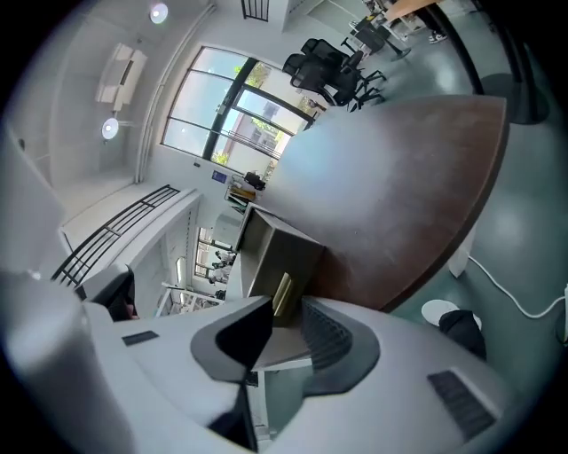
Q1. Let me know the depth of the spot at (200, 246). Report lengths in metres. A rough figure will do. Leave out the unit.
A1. 5.3

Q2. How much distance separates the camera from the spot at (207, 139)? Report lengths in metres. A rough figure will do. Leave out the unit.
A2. 3.4

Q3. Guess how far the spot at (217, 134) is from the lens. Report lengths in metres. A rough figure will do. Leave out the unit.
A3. 3.4

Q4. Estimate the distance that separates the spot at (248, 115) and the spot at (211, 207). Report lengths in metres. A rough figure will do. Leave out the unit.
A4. 3.3

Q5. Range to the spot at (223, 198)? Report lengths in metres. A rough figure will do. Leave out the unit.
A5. 4.2

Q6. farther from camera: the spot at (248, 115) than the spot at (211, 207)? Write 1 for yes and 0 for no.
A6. 0

